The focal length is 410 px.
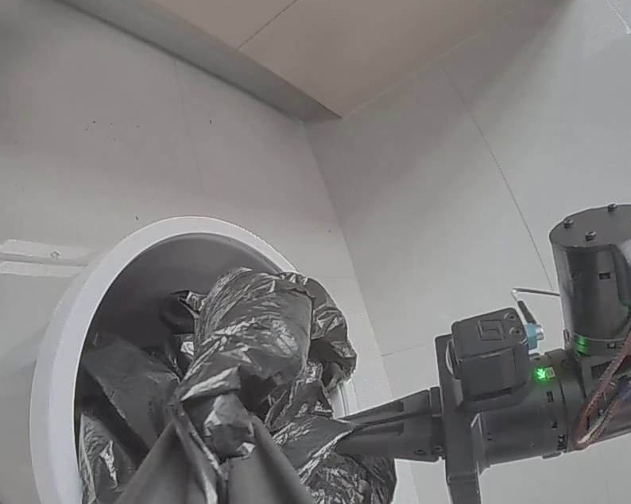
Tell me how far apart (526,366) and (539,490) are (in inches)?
30.87

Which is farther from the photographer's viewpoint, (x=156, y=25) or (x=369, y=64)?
(x=369, y=64)

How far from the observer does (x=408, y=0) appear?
71.8cm

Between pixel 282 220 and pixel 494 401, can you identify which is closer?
pixel 494 401

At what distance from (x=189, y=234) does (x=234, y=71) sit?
71.7cm

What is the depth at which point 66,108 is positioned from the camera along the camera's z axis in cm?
46.5

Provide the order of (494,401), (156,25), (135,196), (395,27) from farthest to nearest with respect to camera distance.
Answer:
1. (395,27)
2. (156,25)
3. (135,196)
4. (494,401)

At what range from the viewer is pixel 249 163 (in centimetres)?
81.1

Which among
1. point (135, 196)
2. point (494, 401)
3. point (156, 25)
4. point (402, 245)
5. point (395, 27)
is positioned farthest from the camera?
point (402, 245)

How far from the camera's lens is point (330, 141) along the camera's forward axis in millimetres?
1066

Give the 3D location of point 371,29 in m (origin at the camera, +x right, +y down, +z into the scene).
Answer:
(0.129, -0.438, 0.768)

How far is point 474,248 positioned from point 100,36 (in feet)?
2.75

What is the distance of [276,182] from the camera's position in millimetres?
870

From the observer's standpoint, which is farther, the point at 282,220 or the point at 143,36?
the point at 282,220

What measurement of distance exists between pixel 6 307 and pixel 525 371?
420 millimetres

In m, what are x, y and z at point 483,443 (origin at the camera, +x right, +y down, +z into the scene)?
(0.094, 0.103, 0.216)

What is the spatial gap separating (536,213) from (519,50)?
356 mm

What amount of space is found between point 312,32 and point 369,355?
691mm

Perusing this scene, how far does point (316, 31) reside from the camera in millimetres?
728

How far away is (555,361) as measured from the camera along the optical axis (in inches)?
8.84

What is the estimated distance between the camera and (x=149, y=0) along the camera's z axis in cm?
57.9

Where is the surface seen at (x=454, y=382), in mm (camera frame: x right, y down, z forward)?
(81, 75, 238)

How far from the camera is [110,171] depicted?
0.50 m
